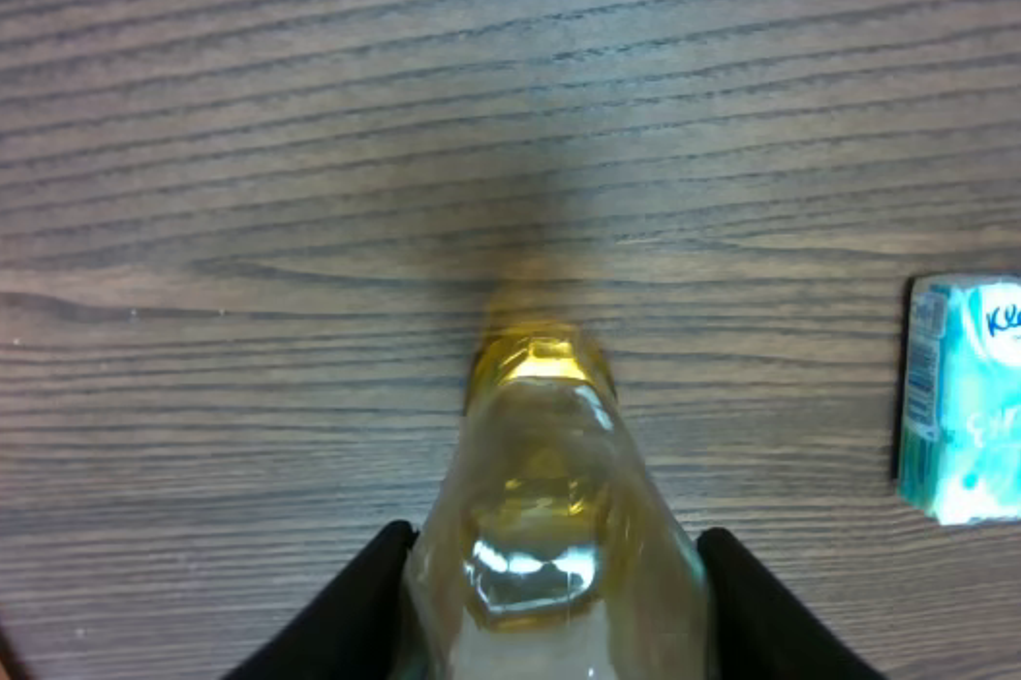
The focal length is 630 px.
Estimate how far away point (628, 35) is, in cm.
17.5
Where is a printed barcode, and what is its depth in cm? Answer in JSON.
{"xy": [921, 353], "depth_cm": 19.4}
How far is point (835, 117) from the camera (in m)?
0.19
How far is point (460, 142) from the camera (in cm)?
17.8
